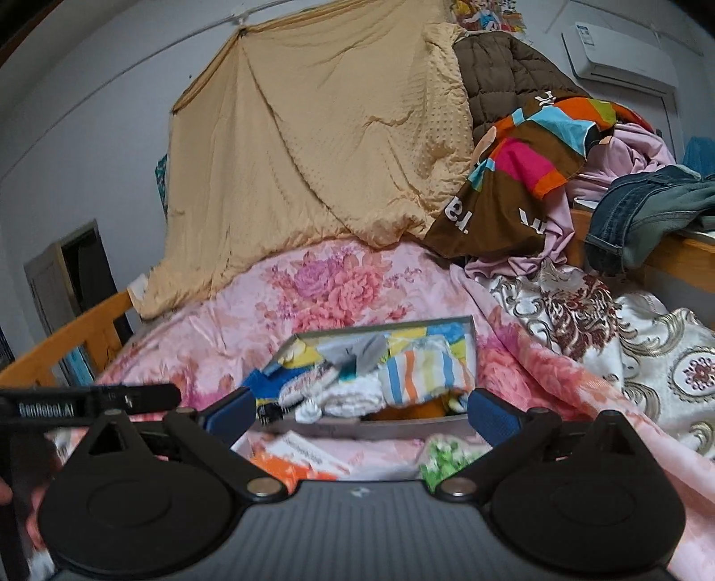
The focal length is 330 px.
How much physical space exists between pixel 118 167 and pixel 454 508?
1.865 m

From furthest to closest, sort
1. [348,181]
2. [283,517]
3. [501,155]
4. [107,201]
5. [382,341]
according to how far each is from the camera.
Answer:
[107,201]
[348,181]
[501,155]
[382,341]
[283,517]

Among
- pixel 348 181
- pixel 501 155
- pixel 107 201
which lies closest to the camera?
pixel 501 155

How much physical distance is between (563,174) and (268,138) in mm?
975

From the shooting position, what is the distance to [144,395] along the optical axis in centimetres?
14.7

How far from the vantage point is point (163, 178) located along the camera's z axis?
123.1 cm

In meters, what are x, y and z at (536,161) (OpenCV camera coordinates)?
(0.342, -0.291, 0.540)

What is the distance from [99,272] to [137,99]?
94.8cm

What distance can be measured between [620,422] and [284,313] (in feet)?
2.560

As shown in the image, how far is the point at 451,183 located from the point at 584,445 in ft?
2.757

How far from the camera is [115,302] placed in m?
0.735

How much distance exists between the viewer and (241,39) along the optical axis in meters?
1.016

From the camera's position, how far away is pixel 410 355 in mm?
391

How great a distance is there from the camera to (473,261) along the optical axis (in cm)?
70.7

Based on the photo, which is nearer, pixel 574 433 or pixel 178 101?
pixel 574 433

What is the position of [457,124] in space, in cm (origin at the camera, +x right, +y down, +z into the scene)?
(25.5, -49.5, 75.9)

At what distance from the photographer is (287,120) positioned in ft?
3.402

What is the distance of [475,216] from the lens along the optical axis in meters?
0.675

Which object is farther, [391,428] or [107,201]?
[107,201]

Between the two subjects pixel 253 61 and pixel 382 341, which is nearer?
pixel 382 341

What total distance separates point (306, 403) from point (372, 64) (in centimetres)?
121.8

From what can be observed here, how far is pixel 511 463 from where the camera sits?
0.063 meters

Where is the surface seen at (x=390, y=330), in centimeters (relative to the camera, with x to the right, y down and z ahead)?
(5.2, 3.8, 61.5)
